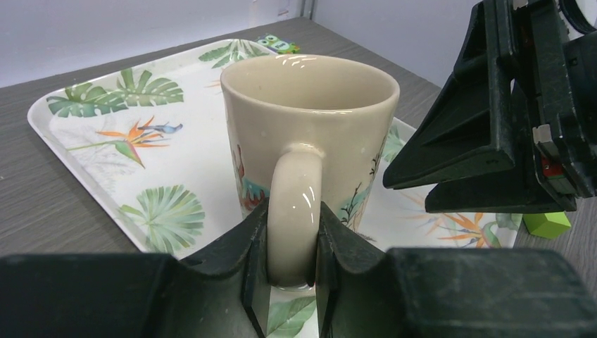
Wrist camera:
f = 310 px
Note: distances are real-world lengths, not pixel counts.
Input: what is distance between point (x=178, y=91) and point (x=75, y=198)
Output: about 17.4 cm
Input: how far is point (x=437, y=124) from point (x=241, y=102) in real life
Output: about 11.9 cm
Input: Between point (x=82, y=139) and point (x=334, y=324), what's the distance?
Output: about 32.5 cm
